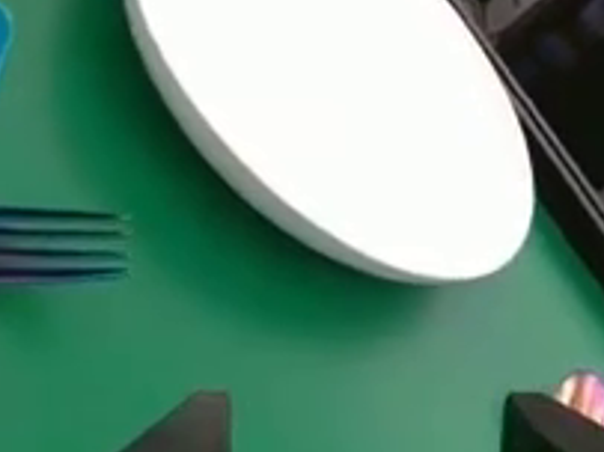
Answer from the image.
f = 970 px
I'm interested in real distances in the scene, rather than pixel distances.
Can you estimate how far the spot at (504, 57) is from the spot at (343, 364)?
2.293 m.
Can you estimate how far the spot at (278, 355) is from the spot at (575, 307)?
0.189 m.
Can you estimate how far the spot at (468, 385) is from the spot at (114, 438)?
0.155 m.
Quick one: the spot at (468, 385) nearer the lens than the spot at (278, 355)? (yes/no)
No.
